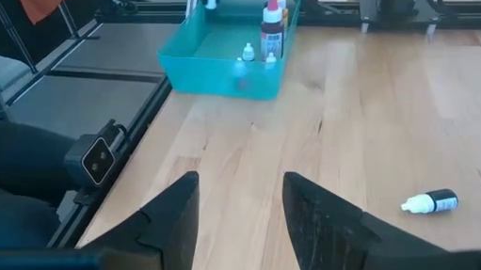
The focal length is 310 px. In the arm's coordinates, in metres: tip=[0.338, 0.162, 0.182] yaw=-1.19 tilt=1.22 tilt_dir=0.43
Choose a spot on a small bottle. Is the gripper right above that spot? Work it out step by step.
Small bottle: at (437, 200)
Spot straight below the gripper: below the picture
Error right in the picture ≈ 0.180 m
Error up in the picture ≈ 0.106 m
Picture right, in the arm's axes = (cos(yaw), sin(yaw)) = (cos(-1.19), sin(-1.19)) = (0.372, -0.928)
Picture up, in the arm's axes = (-sin(yaw), cos(yaw)) = (0.928, 0.372)
Move = error right × picture right + error up × picture up = 0.180 × (0.372, -0.928) + 0.106 × (0.928, 0.372) = (0.165, -0.128) m
New position = tip + move = (0.338, 0.162) + (0.165, -0.128) = (0.503, 0.034) m
Distance to move = √(0.165² + (-0.128)²) = 0.209 m
Lined up (within 0.02 m)? 0.209 ≥ 0.02, so no
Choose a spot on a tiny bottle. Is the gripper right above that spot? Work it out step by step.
Tiny bottle: at (248, 50)
Spot straight below the gripper: below the picture
Error right in the picture ≈ 0.027 m
Error up in the picture ≈ 0.371 m
Picture right, in the arm's axes = (cos(yaw), sin(yaw)) = (cos(-1.19), sin(-1.19)) = (0.372, -0.928)
Picture up, in the arm's axes = (-sin(yaw), cos(yaw)) = (0.928, 0.372)
Move = error right × picture right + error up × picture up = 0.027 × (0.372, -0.928) + 0.371 × (0.928, 0.372) = (0.354, 0.113) m
New position = tip + move = (0.338, 0.162) + (0.354, 0.113) = (0.692, 0.275) m
Distance to move = √(0.354² + 0.113²) = 0.372 m
Lined up (within 0.02 m)? 0.372 ≥ 0.02, so no
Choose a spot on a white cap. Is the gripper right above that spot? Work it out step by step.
White cap: at (211, 4)
Spot straight below the gripper: below the picture
Error right in the picture ≈ -0.023 m
Error up in the picture ≈ 0.398 m
Picture right, in the arm's axes = (cos(yaw), sin(yaw)) = (cos(-1.19), sin(-1.19)) = (0.372, -0.928)
Picture up, in the arm's axes = (-sin(yaw), cos(yaw)) = (0.928, 0.372)
Move = error right × picture right + error up × picture up = -0.023 × (0.372, -0.928) + 0.398 × (0.928, 0.372) = (0.361, 0.169) m
New position = tip + move = (0.338, 0.162) + (0.361, 0.169) = (0.699, 0.331) m
Distance to move = √(0.361² + 0.169²) = 0.399 m
Lined up (within 0.02 m)? 0.399 ≥ 0.02, so no
